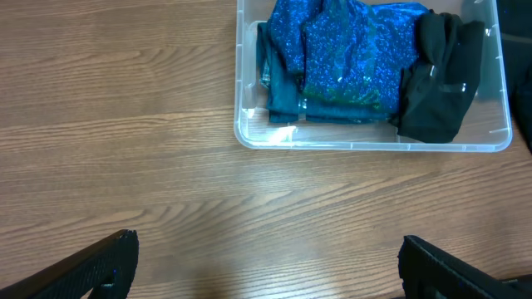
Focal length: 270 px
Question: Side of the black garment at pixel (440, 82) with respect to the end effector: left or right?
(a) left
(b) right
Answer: (b) right

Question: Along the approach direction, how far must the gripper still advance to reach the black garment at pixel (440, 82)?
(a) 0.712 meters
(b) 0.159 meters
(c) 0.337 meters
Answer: (c) 0.337 meters

